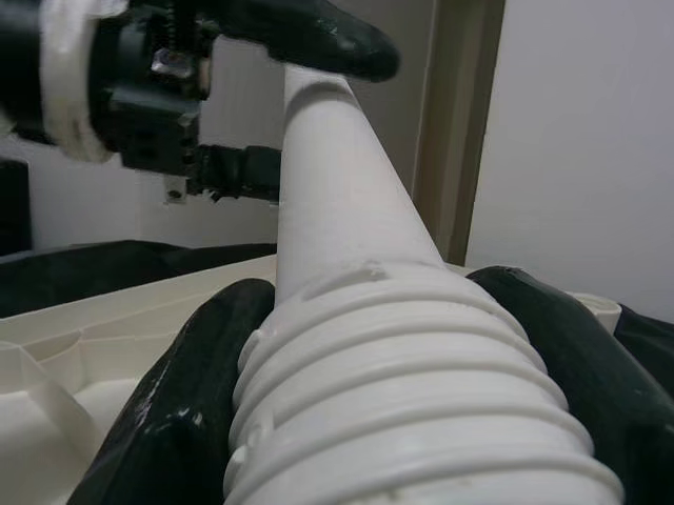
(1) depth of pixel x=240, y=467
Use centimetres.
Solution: 5.7 cm.
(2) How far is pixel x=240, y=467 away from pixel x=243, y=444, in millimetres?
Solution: 3 mm.
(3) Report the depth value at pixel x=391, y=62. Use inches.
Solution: 5.6 in.
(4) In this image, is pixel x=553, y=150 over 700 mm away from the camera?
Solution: No.
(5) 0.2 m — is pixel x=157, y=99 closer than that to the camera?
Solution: Yes.
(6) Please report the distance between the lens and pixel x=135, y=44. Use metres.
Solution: 0.134 m.
